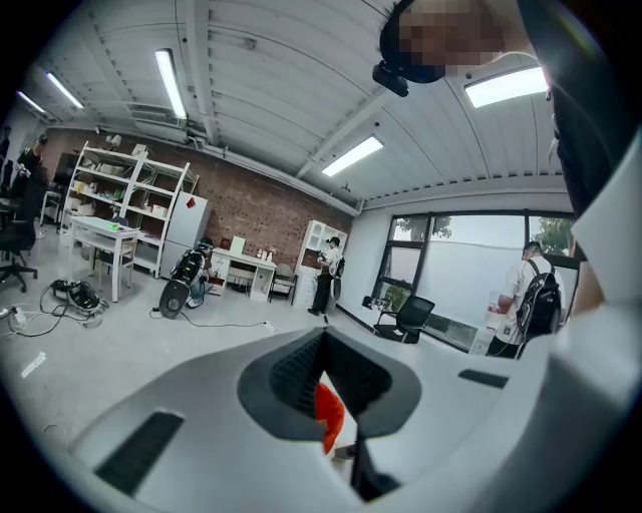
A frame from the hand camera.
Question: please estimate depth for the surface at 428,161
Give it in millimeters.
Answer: Depth: 1675 millimeters.

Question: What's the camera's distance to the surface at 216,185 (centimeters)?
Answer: About 248.0 centimeters from the camera.

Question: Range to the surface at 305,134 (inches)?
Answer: Close to 75.4 inches.

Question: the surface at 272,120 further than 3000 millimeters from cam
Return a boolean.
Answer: false

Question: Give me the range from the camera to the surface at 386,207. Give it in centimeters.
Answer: I'd say 327.3 centimeters.

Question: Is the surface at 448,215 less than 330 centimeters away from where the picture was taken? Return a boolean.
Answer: true

